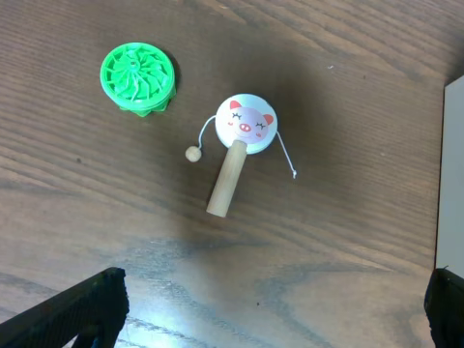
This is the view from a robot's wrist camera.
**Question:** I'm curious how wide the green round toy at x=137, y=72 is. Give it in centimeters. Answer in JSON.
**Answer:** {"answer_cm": 5.1}

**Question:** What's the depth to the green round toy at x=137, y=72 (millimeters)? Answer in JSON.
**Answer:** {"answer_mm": 225}

